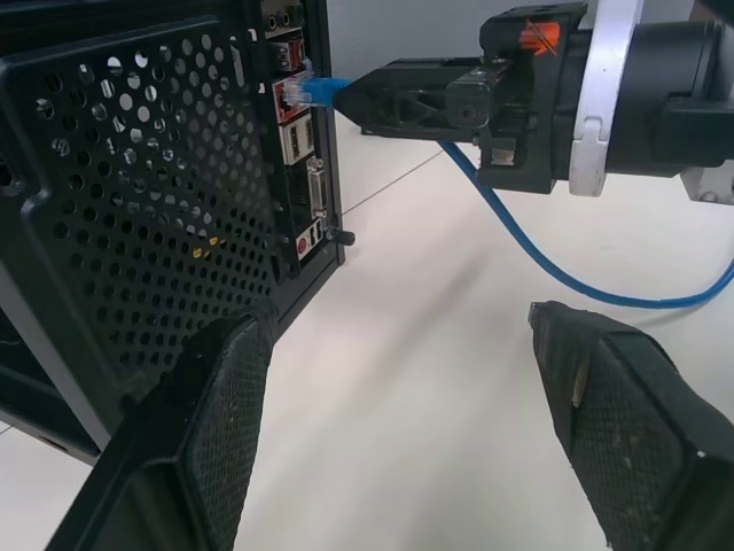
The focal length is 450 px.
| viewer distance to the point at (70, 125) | 13.3 centimetres |
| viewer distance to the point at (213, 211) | 19.9 centimetres |
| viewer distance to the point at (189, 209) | 18.5 centimetres |
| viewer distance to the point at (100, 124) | 14.0 centimetres |
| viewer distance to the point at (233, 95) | 19.2 centimetres |
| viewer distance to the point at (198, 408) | 6.3 centimetres |
